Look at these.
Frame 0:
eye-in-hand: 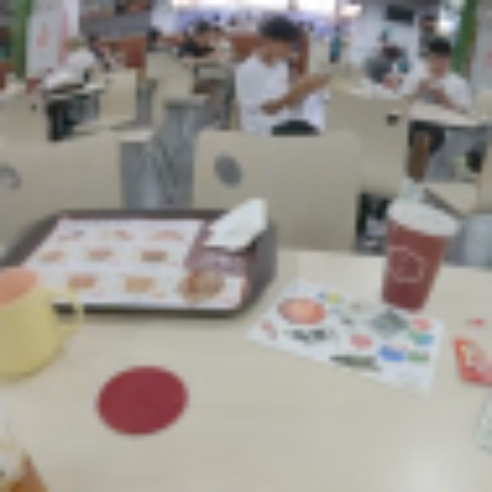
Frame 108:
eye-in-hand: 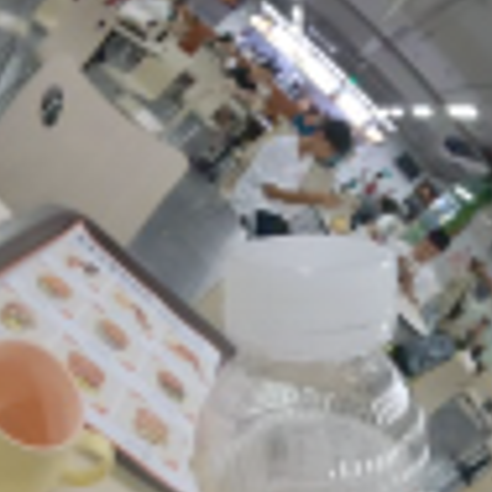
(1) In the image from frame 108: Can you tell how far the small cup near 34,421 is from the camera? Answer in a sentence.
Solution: The distance between the lens and the small cup near 34,421 is 30.3 centimetres.
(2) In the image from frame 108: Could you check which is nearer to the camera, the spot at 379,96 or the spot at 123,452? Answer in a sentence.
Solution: Between the spot at 379,96 and the spot at 123,452, the one that comes first in depth is the spot at 123,452.
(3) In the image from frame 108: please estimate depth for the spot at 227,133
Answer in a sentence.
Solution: The picture puts the spot at 227,133 at a depth of 461.2 centimetres.
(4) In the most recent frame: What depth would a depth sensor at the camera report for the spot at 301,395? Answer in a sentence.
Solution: Looking through the camera, the spot at 301,395 is about 8.5 centimetres away.
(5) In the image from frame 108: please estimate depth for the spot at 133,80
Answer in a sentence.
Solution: In camera coordinates, the spot at 133,80 has a depth of 311.9 centimetres.
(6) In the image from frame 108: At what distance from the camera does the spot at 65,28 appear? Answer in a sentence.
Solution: Seen from the camera, the spot at 65,28 lies at a depth of 192.2 centimetres.
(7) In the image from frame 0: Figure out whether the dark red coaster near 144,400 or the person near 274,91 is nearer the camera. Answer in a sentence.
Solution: Depth-wise, of the person near 274,91 and the dark red coaster near 144,400, the nearer is the dark red coaster.
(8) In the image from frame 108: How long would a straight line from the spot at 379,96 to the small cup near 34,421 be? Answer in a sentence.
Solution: The distance from the spot at 379,96 to the small cup near 34,421 is 848.1 centimetres.
